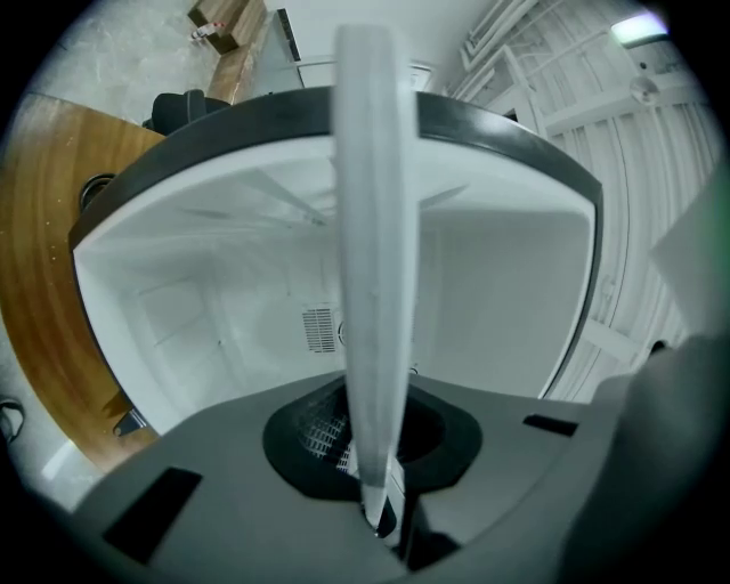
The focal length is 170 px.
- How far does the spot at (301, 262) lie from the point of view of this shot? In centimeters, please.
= 25.4
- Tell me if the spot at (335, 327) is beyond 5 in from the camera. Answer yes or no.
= yes
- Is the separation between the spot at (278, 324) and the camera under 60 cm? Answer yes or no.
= yes
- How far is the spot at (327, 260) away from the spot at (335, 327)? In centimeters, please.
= 11.7
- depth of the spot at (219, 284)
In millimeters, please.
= 238
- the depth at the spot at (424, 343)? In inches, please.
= 12.5
